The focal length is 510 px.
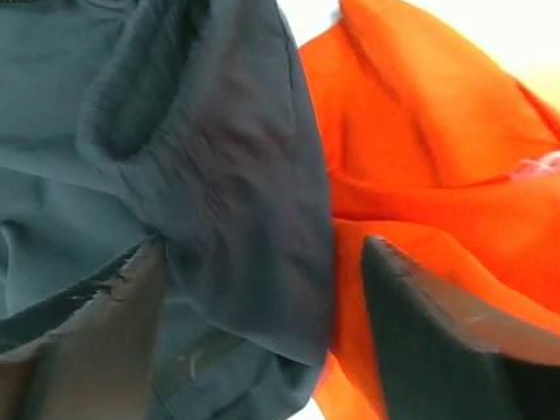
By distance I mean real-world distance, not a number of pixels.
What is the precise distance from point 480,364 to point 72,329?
0.06 meters

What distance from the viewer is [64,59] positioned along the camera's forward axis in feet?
0.70

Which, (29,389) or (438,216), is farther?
(438,216)

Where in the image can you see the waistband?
[147, 79]

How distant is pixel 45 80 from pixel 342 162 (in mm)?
150

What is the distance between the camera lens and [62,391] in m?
0.08

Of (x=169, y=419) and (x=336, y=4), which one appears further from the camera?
(x=336, y=4)

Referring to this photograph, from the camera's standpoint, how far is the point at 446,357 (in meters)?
0.08

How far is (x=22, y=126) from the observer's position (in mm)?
202

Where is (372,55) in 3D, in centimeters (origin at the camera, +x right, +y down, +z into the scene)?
(4.6, -7.8, 25.5)

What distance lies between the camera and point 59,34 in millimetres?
215

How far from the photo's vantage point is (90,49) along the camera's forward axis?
0.717 ft

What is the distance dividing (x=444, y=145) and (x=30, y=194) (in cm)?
18.6

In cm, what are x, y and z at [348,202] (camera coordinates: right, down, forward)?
(3.4, -0.4, 25.6)

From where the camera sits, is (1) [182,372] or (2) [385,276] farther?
(1) [182,372]

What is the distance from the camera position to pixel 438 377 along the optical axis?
0.09m

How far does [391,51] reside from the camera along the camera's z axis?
242 mm

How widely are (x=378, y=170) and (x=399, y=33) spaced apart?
68 mm
